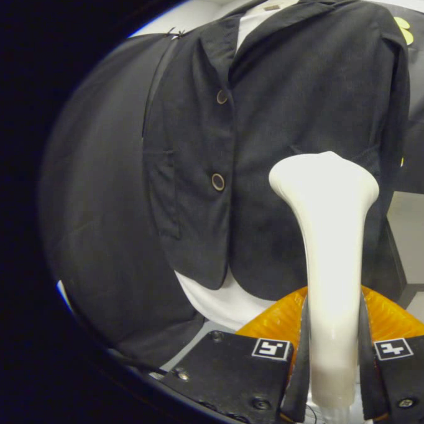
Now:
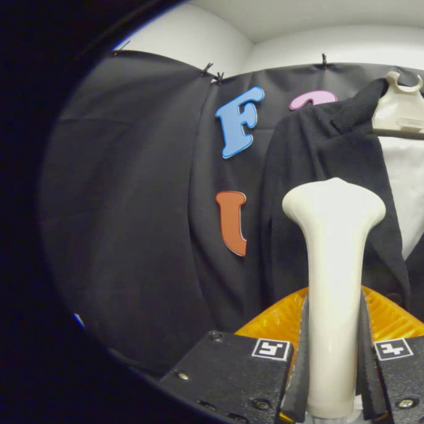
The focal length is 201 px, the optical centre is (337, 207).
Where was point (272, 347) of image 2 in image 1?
on the gripper
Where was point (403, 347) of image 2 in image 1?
on the gripper
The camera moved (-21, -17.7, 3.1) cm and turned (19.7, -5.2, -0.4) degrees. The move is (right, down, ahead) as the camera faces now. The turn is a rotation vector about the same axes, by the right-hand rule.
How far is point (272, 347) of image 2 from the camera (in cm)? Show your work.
In image 1: it moves with the camera, so can't triangulate
Estimated depth ≈ 5.8 cm
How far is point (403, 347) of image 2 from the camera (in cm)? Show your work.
In image 1: it moves with the camera, so can't triangulate
Estimated depth ≈ 5.8 cm
